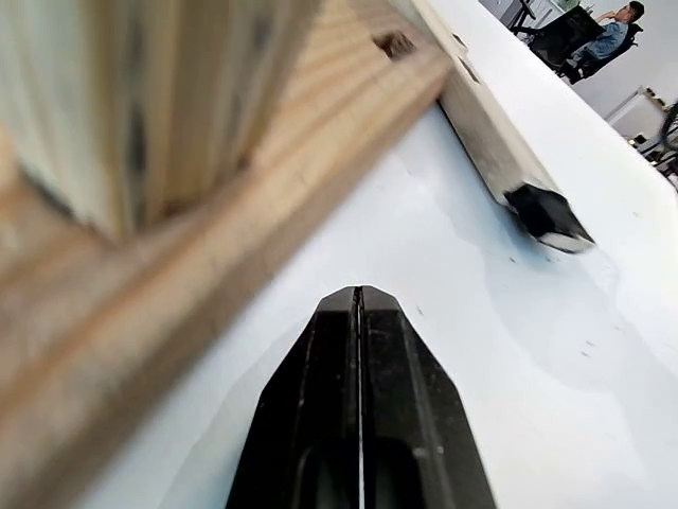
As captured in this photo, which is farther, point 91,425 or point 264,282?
point 264,282

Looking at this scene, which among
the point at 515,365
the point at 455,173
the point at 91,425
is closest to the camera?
the point at 91,425

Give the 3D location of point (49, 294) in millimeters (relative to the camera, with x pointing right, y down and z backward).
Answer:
(-61, 4, -66)

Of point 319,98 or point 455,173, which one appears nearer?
point 319,98

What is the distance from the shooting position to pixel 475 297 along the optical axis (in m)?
0.137

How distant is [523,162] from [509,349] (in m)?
0.111

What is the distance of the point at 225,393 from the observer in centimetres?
8.4

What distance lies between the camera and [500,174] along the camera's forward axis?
18.2 centimetres

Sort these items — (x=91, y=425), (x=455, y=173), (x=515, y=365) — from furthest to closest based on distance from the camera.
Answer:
(x=455, y=173), (x=515, y=365), (x=91, y=425)

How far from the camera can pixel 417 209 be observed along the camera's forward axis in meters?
0.153

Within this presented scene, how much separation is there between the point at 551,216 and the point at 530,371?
8.1 cm

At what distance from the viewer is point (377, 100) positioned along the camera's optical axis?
14.8 centimetres

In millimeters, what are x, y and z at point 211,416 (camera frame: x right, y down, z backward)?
(-35, 35, -81)

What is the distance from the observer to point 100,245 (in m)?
0.072

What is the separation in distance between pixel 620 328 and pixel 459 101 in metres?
0.156

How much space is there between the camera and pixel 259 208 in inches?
3.74

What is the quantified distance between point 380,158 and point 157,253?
0.395 feet

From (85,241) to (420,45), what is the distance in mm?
224

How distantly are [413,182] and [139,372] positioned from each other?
140mm

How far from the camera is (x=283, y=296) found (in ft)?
0.327

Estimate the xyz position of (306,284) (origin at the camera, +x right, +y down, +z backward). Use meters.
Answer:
(-0.014, 0.003, -0.104)

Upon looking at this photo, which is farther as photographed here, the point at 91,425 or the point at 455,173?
the point at 455,173

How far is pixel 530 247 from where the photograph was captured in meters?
0.173
